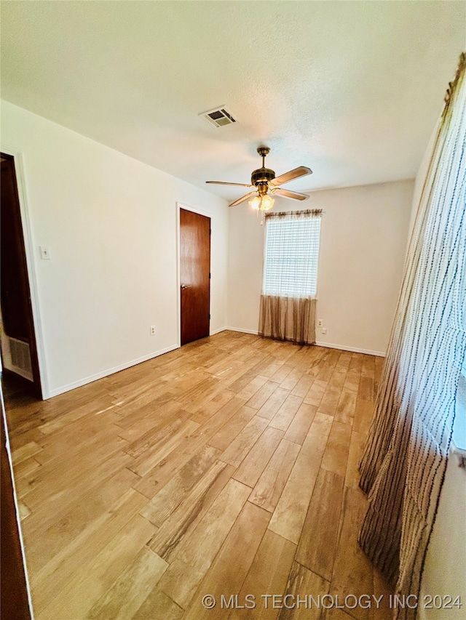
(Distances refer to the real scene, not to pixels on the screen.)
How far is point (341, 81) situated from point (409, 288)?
146 centimetres

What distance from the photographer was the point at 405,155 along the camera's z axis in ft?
8.13

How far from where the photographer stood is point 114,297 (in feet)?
9.04

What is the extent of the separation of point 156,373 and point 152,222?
6.40 ft

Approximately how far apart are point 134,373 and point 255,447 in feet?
5.79

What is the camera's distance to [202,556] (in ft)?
3.50

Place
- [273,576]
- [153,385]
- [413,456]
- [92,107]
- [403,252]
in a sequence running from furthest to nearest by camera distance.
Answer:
[403,252] → [153,385] → [92,107] → [273,576] → [413,456]

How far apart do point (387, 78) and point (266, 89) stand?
78 cm

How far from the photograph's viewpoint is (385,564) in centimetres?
100

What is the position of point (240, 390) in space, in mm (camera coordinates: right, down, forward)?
(82, 869, 2502)

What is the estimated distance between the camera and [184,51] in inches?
53.4

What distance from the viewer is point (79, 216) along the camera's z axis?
2332 millimetres

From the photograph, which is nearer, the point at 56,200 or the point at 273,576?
the point at 273,576

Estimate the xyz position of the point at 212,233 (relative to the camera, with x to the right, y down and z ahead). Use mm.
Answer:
(-364, -1388, 4223)

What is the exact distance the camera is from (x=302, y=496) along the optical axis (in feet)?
4.46

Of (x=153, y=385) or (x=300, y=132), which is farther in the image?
(x=153, y=385)

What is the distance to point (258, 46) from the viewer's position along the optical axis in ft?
4.34

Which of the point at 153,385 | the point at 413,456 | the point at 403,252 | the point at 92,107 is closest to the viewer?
the point at 413,456

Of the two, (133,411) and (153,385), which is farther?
(153,385)

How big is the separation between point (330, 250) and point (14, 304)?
4104 mm

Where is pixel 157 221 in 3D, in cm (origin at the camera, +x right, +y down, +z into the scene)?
(-102, -120, 315)

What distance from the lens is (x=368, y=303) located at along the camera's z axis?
3561 mm

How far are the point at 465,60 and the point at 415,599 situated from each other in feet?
6.11
